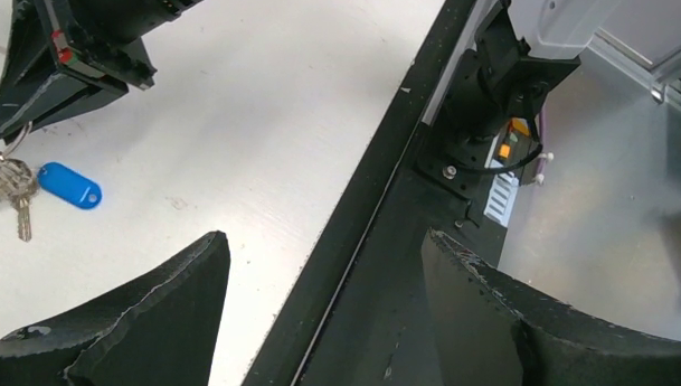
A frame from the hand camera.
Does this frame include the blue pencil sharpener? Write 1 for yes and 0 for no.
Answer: 0
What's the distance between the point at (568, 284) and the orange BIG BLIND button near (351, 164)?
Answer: orange BIG BLIND button not visible
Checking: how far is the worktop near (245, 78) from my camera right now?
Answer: about 455 mm
